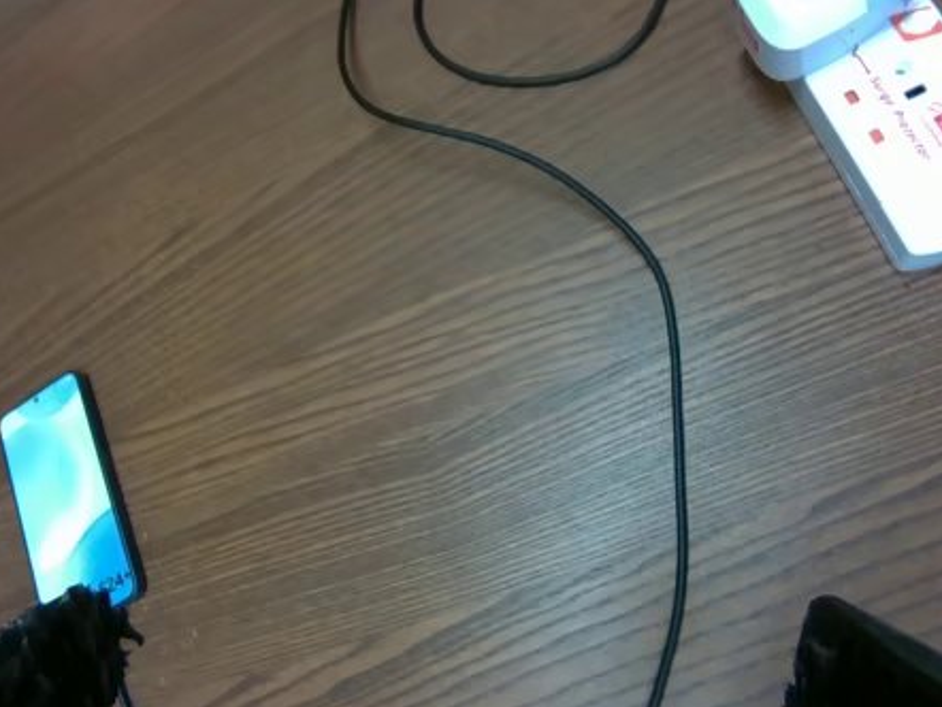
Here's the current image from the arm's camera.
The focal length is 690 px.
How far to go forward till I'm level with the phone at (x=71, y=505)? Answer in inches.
about 11.2 in

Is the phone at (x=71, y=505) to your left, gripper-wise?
yep

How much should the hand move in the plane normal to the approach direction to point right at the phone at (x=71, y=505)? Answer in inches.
left: 9.8 in, down: 7.2 in

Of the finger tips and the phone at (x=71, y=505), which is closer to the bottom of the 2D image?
the finger tips

